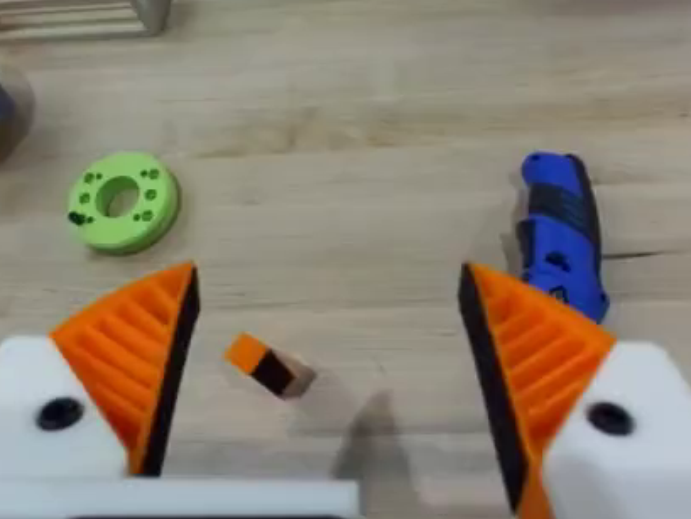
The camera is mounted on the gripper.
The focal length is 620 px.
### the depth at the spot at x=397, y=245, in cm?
47.2 centimeters.

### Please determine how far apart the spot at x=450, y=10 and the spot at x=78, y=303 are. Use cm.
40.5 centimeters.

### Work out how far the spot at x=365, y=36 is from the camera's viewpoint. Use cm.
55.0 centimeters.

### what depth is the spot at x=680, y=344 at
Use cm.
42.3 centimeters.

